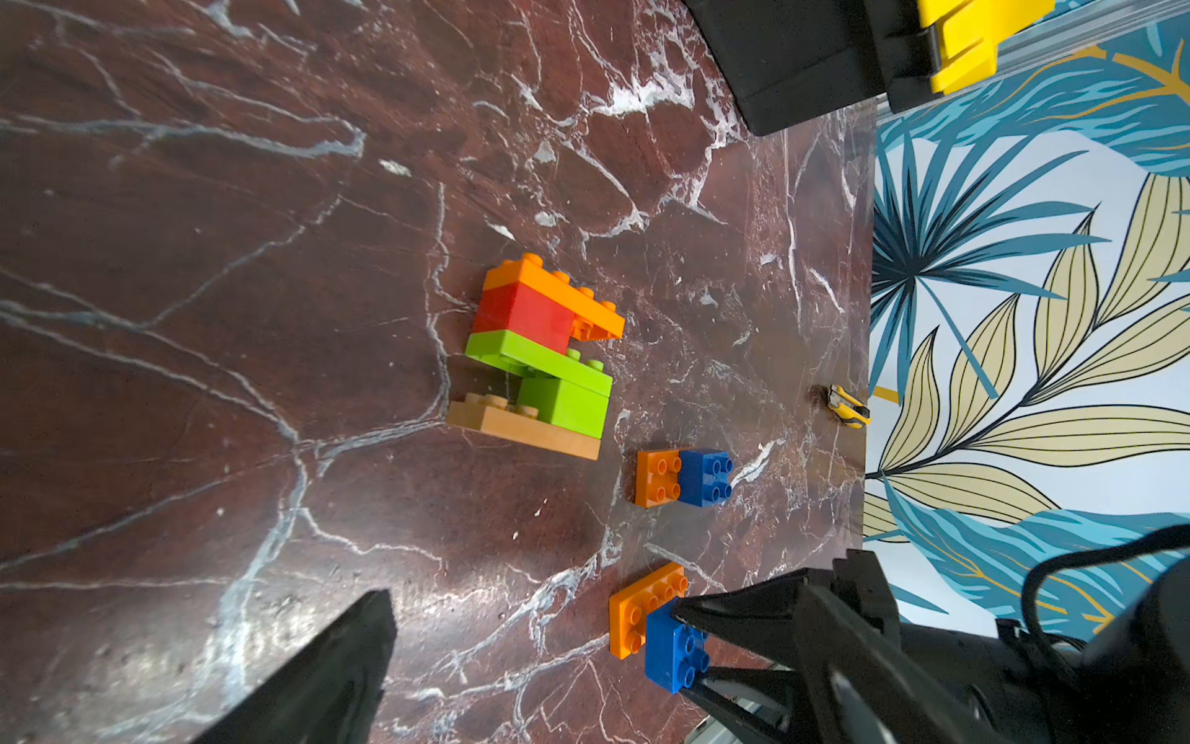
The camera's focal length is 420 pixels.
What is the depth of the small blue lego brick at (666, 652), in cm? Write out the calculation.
Physical span ≈ 3.5 cm
Endpoints: (646, 671), (693, 628)
Apparent span = √((693 − 646)² + (671 − 628)²) = 64 px
Depth = focal length × physical span / apparent span = 420 × 3.5 / 64 = 23.0 cm
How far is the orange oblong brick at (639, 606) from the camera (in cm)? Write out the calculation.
Physical span ≈ 6.5 cm
Endpoints: (610, 642), (675, 562)
Apparent span = √((675 − 610)² + (642 − 562)²) = 103 px
Depth = focal length × physical span / apparent span = 420 × 6.5 / 103 = 26.5 cm
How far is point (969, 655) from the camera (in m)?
0.175
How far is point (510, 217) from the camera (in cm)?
20.1
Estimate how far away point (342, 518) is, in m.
0.153
